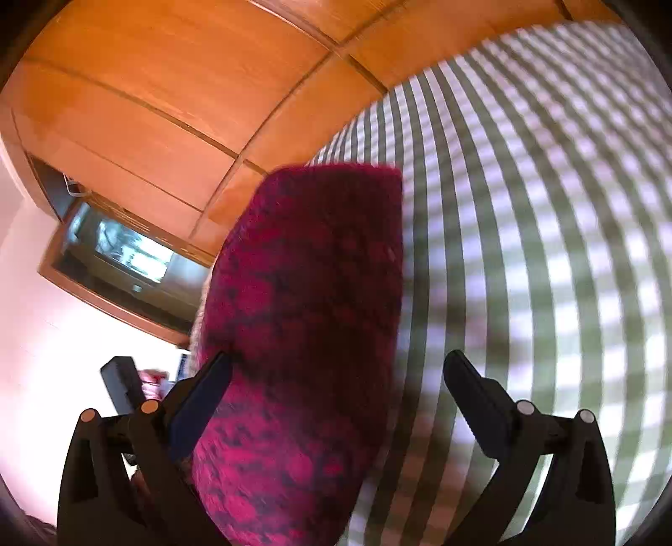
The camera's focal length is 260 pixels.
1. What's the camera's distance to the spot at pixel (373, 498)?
119mm
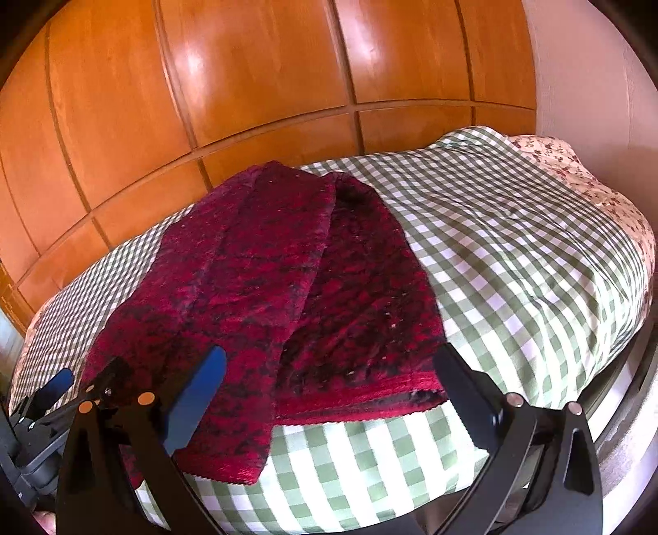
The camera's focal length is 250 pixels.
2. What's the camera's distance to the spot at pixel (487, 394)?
64mm
